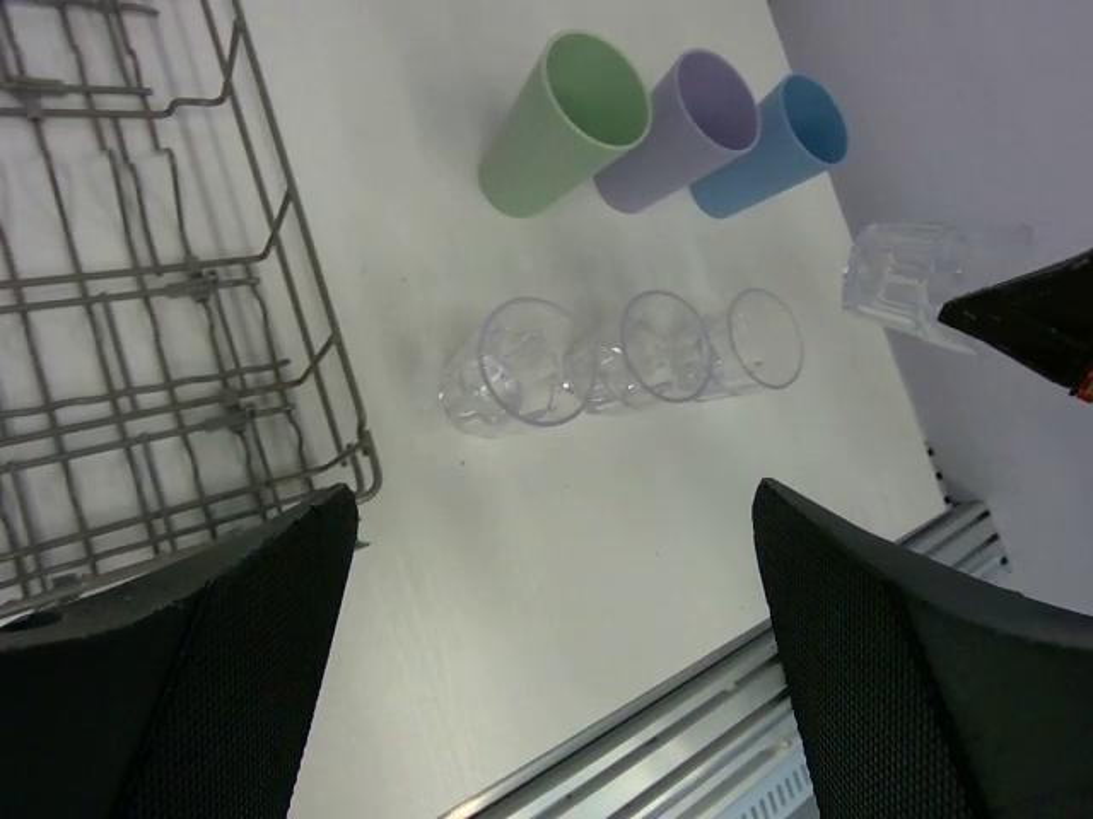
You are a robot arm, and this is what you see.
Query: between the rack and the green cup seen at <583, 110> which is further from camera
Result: the green cup
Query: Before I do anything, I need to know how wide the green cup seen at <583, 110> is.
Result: 77 mm
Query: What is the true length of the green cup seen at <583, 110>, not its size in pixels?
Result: 137 mm
